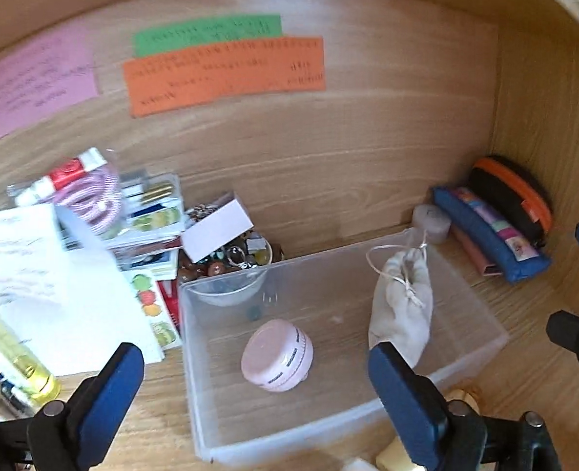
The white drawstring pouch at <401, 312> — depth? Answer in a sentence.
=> In camera coordinates, the white drawstring pouch at <401, 312> has a depth of 8.6 inches.
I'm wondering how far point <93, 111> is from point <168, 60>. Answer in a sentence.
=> The distance from point <168, 60> to point <93, 111> is 3.6 inches.
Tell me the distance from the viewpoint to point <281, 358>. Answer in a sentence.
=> Along the camera's viewing axis, point <281, 358> is 8.5 inches out.
